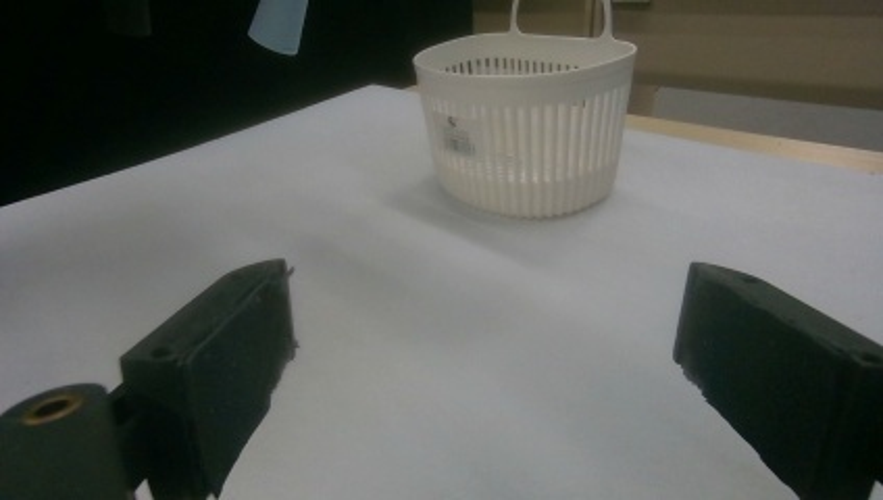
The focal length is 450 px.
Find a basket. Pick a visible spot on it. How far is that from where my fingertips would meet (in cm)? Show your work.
Where the fingertips would meet: at (476, 276), depth: about 11.2 cm
Basket: at (527, 123), depth: about 28.4 cm
Forward = object depth - fingertip depth = 28.4 - 11.2 = 17.2 cm
Right of the fingertips: about 4.6 cm
Down from the fingertips: about -8.6 cm
Total distance = sqrt(forward^2 + right^2 + down^2) = sqrt(17.2^2 + 4.6^2 + (-8.6)^2) = 19.8 cm
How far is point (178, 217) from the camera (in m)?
0.379
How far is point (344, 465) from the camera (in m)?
0.186
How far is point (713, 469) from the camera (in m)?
0.169
